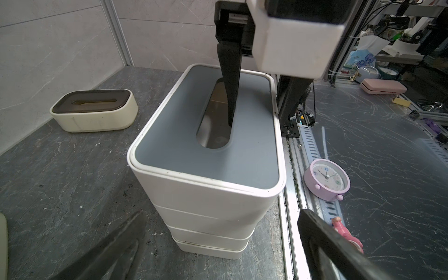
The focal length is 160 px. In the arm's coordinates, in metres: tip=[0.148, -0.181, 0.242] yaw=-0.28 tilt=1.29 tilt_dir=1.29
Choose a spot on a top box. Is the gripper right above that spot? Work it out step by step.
Top box: at (206, 155)
Spot straight below the gripper: (225, 279)
Offset right in the image ≈ -0.013 m
Offset up in the image ≈ 0.042 m
Image right, in the arm's axes = (cos(yaw), sin(yaw)) = (cos(-0.28), sin(-0.28)) = (0.961, -0.276)
Image up, in the arm's axes = (-sin(yaw), cos(yaw)) = (0.276, 0.961)
Move = offset right × image right + offset up × image up = -0.013 × (0.961, -0.276) + 0.042 × (0.276, 0.961) = (-0.001, 0.044) m
Goal = tip + move = (0.148, -0.181) + (-0.001, 0.044) = (0.147, -0.137) m
Distance to move = √((-0.001)² + 0.044²) = 0.044 m
Lined up (within 0.02 m)? 0.044 ≥ 0.02, so no
